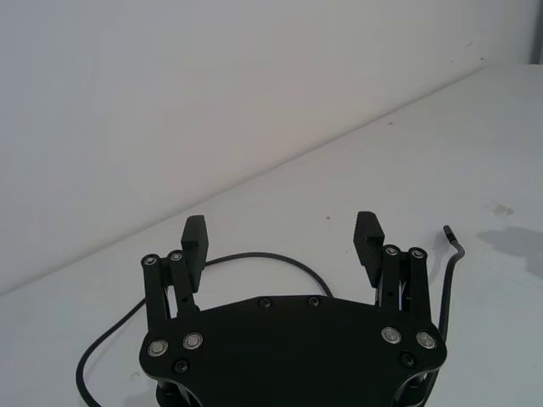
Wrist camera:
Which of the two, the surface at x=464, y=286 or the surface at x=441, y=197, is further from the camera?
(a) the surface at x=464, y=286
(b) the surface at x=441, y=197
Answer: (b) the surface at x=441, y=197
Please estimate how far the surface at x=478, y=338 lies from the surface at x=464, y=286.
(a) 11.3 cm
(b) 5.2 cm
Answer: (b) 5.2 cm
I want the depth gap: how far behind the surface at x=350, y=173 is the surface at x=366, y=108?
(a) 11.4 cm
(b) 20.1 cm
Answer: (a) 11.4 cm
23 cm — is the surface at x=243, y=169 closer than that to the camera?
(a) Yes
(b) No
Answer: (b) No
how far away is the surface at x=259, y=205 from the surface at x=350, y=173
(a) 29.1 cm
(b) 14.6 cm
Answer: (b) 14.6 cm
